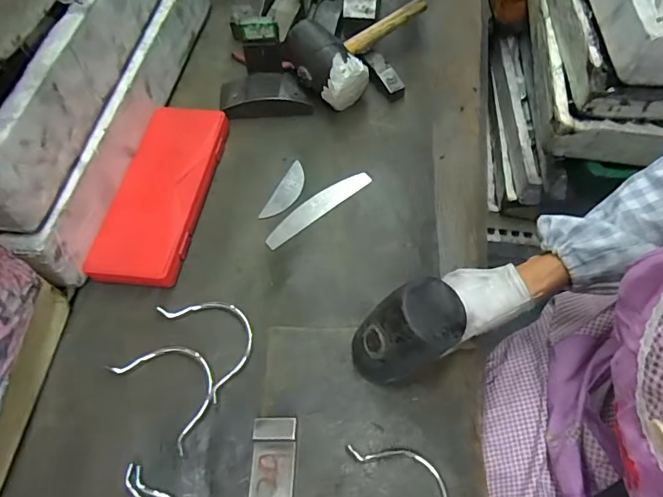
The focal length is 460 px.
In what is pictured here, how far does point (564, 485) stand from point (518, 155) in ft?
2.847

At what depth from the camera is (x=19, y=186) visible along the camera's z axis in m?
0.443

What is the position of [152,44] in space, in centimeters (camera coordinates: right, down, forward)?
(-23.4, -26.9, 63.5)

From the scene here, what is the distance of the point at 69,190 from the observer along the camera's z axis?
51.4 cm

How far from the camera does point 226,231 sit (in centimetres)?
59.5

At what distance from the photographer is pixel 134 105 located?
0.609 metres

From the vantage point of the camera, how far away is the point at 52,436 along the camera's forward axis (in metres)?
0.469

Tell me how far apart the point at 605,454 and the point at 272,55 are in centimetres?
66.4

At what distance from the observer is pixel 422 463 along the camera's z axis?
43.3 centimetres

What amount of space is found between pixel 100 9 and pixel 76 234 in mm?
245

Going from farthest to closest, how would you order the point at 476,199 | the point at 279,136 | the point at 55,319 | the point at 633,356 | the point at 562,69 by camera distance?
the point at 562,69 > the point at 279,136 > the point at 476,199 > the point at 55,319 > the point at 633,356

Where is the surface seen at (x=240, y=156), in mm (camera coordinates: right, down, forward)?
(-124, -127, 654)

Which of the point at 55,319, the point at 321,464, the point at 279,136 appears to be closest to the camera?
the point at 321,464

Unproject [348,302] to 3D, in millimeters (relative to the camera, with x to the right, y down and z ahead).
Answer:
(20, 61, 526)

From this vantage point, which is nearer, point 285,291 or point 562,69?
point 285,291

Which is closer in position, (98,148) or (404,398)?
(404,398)

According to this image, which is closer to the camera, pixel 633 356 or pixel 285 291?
pixel 633 356

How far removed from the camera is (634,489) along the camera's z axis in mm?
285

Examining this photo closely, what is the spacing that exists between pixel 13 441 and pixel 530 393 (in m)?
0.526

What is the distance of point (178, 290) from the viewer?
1.768 feet

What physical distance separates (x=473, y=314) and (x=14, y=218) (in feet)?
1.432

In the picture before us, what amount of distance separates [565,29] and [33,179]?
88.1cm

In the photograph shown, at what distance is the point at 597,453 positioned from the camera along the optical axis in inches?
15.90
